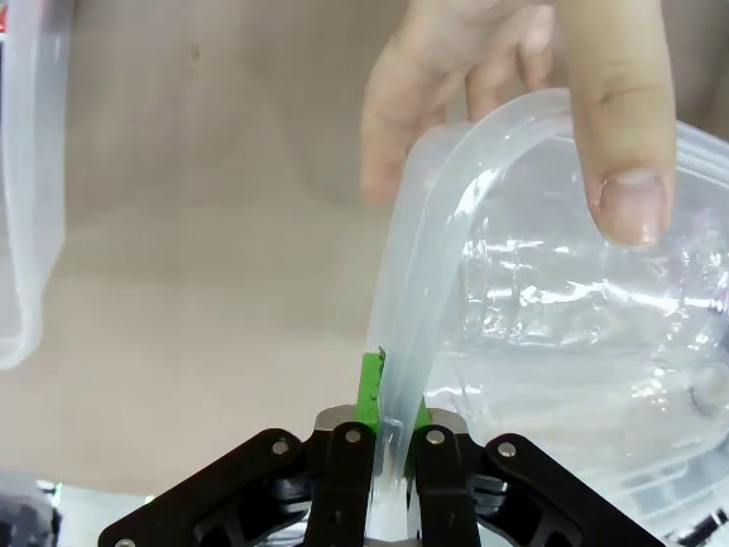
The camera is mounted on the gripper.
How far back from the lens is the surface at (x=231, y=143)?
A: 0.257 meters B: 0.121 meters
A

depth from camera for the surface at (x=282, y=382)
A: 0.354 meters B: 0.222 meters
A

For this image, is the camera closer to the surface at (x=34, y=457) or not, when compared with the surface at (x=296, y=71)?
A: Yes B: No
B

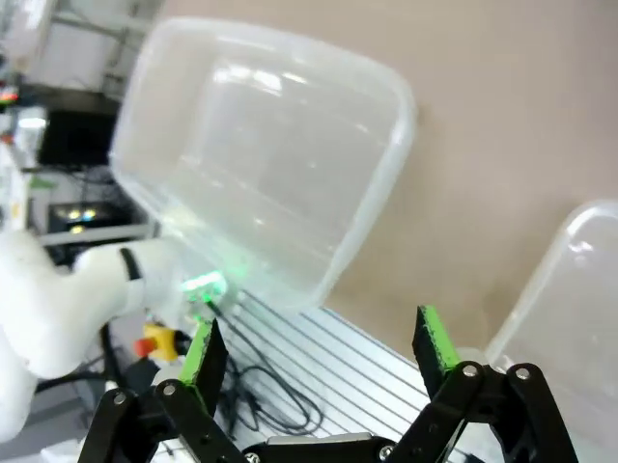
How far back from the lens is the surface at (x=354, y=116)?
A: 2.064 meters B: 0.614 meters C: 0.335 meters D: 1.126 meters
C

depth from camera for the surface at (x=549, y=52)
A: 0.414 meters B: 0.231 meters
B

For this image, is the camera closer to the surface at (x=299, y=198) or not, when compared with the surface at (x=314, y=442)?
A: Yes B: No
B

